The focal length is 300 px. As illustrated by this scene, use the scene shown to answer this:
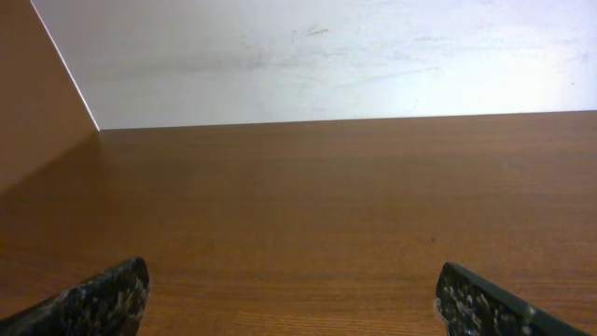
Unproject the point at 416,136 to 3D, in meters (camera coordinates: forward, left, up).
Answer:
(0.535, -0.207, 0.058)

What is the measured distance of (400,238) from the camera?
33.5 centimetres

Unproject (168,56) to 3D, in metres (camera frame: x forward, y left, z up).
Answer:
(0.598, 0.260, 0.224)

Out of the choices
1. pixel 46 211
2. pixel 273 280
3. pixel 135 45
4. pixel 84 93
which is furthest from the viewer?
pixel 84 93

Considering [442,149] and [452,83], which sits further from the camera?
[452,83]

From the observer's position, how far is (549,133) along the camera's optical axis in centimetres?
50.0

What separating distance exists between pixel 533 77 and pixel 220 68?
1.904 ft

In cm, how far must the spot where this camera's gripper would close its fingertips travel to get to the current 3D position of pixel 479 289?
5.1

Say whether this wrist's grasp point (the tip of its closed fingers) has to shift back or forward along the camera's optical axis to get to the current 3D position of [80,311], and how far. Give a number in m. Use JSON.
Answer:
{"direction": "back", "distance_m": 0.030}

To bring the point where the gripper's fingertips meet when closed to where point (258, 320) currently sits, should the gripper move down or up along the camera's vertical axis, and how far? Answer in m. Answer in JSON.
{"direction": "down", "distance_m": 0.101}

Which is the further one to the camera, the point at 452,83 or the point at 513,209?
the point at 452,83

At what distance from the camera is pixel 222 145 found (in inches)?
22.84

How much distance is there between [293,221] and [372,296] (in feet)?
0.438

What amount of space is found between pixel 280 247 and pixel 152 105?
0.495 metres

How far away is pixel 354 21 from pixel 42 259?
571mm

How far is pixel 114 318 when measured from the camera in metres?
0.079

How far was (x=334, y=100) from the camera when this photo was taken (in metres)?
0.607

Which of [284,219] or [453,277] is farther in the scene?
[284,219]

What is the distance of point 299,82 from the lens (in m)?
0.595

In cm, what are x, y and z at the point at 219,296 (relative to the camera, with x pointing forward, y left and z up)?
(29.5, 7.8, -12.4)

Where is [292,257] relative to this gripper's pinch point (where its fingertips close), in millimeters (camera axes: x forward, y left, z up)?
(233, 6, -61)

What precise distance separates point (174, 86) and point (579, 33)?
28.95 inches

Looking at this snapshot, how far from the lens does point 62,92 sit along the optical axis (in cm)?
62.4

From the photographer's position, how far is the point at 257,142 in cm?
57.3

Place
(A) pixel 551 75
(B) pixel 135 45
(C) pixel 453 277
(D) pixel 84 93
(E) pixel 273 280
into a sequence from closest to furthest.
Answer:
(C) pixel 453 277, (E) pixel 273 280, (A) pixel 551 75, (B) pixel 135 45, (D) pixel 84 93

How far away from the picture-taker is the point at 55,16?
582 mm

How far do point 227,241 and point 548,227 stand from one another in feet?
1.180
